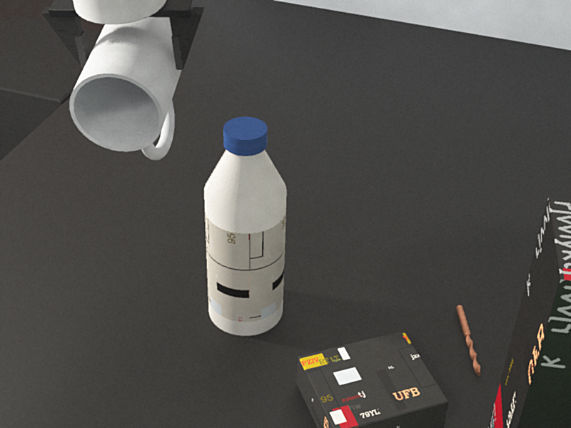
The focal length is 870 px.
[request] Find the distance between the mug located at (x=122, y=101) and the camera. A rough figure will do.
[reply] 68 cm
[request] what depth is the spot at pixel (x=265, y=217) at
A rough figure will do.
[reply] 61 cm
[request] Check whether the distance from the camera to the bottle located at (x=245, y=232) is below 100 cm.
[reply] yep
